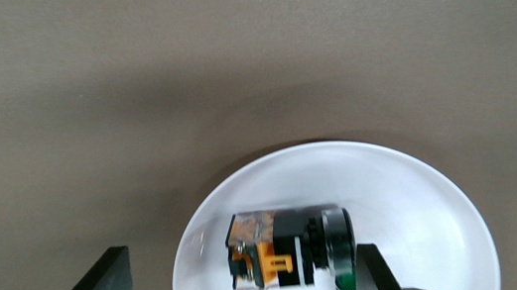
How far apart sideways are the gripper tips and the white plate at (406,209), and in what direction in cm?
Right: 9.0 centimeters

Find the distance between the white plate and the camera. I need it in cm.
21.9 centimeters

